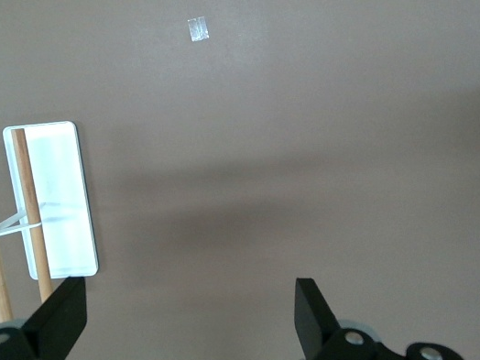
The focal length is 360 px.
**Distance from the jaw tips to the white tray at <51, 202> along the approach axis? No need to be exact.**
~0.37 metres

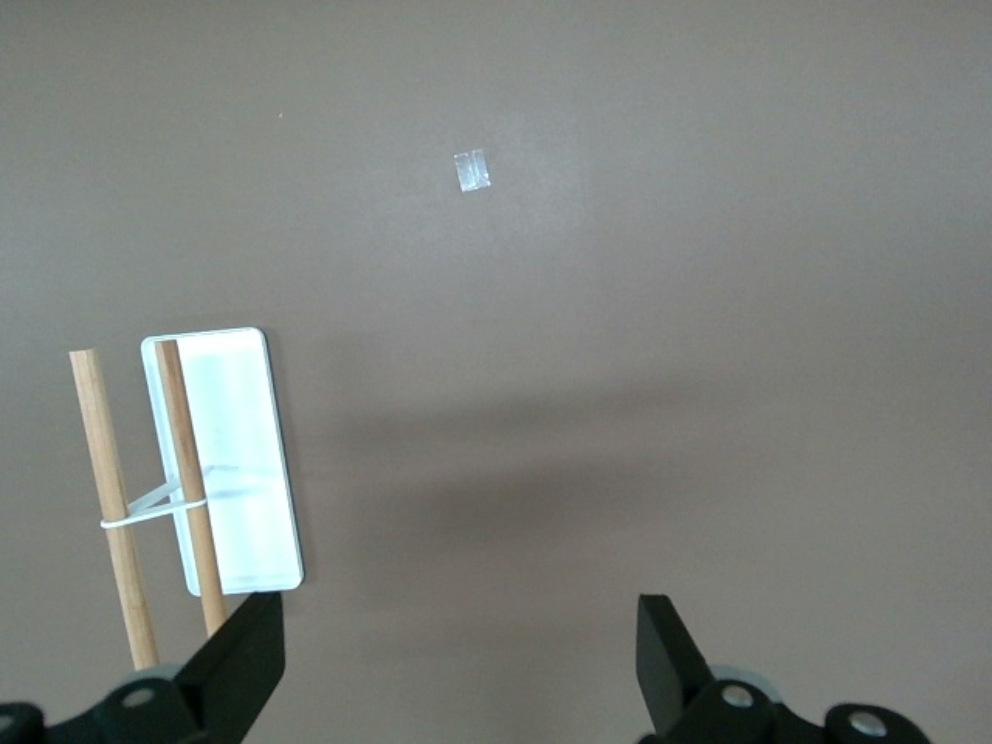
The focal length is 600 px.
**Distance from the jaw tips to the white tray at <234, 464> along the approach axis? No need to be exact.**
~0.36 metres

